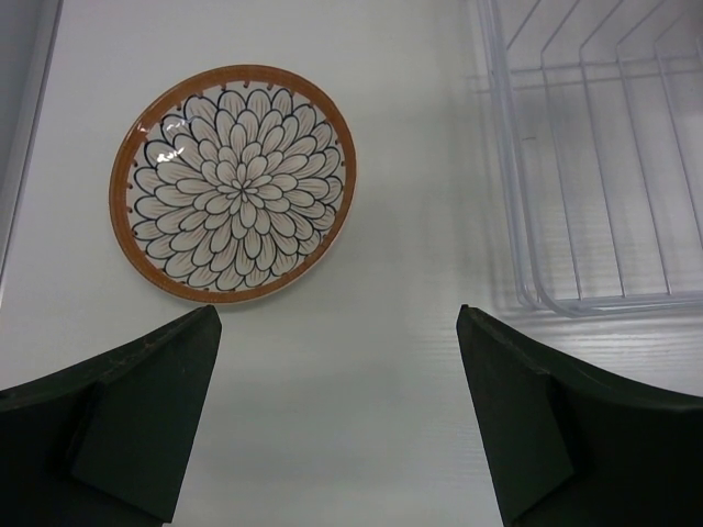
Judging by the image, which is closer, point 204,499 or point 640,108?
point 204,499

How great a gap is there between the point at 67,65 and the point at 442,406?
47.9 cm

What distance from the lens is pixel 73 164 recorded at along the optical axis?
39.8cm

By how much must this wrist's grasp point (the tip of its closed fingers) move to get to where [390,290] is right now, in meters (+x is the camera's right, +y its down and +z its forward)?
(0.034, 0.002, 0.192)

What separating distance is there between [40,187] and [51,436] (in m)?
0.422

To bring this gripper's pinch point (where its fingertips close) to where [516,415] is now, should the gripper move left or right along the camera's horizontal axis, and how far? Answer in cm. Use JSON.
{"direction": "right", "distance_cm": 4.3}

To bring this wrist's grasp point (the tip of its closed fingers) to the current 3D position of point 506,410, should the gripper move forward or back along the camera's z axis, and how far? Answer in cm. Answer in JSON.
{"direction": "back", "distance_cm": 4.7}

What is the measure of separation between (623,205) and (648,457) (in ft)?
1.122

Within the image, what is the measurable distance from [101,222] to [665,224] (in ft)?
1.544

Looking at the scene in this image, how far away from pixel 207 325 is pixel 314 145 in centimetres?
25.7

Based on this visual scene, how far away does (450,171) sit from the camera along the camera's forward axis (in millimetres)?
361

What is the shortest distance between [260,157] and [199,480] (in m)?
0.263

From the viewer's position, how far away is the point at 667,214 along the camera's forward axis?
334 mm

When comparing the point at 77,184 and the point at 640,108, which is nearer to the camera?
the point at 640,108

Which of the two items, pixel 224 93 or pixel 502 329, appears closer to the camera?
pixel 502 329

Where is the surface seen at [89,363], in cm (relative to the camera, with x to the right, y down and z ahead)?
(-5.9, 2.2, 9.4)

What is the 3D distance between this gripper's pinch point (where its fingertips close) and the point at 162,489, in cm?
7.1

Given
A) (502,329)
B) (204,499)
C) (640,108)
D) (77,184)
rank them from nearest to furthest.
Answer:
(502,329) → (204,499) → (640,108) → (77,184)

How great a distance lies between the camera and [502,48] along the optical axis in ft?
1.258

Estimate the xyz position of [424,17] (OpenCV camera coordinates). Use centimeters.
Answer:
(6.4, -23.2, 40.0)

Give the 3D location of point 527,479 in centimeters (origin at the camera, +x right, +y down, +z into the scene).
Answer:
(3.6, 4.6, 9.0)

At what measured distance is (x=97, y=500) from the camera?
7.9 centimetres

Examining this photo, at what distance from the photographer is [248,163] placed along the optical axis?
1.220 ft

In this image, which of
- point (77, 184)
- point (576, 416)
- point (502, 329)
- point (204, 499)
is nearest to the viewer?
point (576, 416)

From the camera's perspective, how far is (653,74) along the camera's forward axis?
1.194 ft

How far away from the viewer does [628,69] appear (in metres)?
0.367

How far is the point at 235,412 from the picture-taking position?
0.330 m
